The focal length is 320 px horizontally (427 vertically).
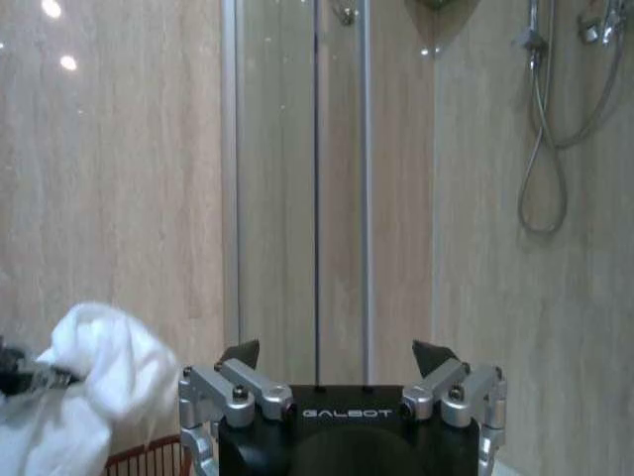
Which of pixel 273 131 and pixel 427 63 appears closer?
pixel 273 131

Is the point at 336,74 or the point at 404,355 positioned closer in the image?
the point at 336,74

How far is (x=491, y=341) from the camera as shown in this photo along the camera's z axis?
44.96 inches

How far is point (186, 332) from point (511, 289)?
102.1 centimetres

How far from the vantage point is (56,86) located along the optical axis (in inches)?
26.23

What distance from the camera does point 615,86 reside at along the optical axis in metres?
0.88

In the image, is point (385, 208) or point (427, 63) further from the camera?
point (427, 63)

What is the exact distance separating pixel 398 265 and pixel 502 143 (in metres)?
0.48

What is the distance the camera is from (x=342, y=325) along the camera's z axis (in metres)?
1.10

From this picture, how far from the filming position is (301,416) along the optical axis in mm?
134

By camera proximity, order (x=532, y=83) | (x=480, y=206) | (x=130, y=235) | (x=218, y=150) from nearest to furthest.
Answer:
1. (x=130, y=235)
2. (x=218, y=150)
3. (x=532, y=83)
4. (x=480, y=206)

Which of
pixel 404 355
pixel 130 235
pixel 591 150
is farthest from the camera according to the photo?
pixel 404 355

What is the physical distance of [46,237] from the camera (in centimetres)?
66.4

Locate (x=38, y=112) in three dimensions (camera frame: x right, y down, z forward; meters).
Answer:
(-0.566, -0.195, 0.652)

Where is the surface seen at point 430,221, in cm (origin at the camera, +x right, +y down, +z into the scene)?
(45.9, -6.4, 134.3)

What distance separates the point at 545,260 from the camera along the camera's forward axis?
1.01 meters

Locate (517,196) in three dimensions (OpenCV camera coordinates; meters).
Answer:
(0.659, -0.113, 1.074)

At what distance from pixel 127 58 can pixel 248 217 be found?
385mm

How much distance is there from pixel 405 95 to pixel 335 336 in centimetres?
73.1

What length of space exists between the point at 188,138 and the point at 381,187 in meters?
0.67

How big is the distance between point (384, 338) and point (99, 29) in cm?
107.8

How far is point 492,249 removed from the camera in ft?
3.74

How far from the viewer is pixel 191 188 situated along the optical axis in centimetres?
81.7
